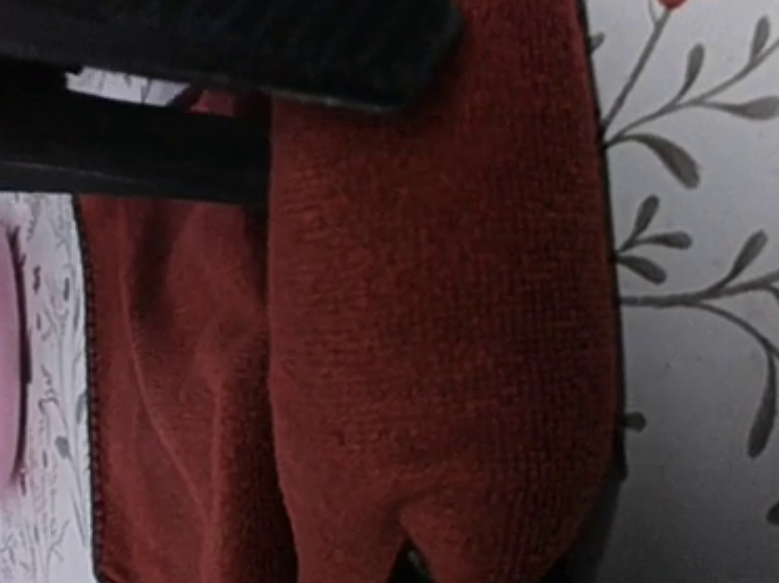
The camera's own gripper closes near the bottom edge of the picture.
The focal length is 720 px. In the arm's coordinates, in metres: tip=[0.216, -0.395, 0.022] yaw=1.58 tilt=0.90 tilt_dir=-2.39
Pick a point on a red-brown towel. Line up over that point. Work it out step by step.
Red-brown towel: pixel (427, 290)
Going straight down, the gripper lands at: (550, 540)
Offset right in the picture ≈ 0.007 m, after correcting for the viewing angle (in raw pixels, the point is left of the landing spot)
Offset up in the picture ≈ 0.039 m
Picture right, in the arm's axes = (cos(yaw), sin(yaw)) = (cos(1.58), sin(1.58)) = (-0.009, 1.000)
Picture up, in the arm's axes = (-sin(yaw), cos(yaw)) = (-1.000, -0.009)
Move = offset right × picture right + offset up × picture up = 0.007 × (-0.009, 1.000) + 0.039 × (-1.000, -0.009) = (-0.039, 0.007) m
Target = tip + move = (0.216, -0.395) + (-0.039, 0.007) = (0.177, -0.388) m
Length of the move = √((-0.039)² + 0.007²) = 0.040 m
Lined up to begin with (within 0.02 m)? 0.040 ≥ 0.02, so no
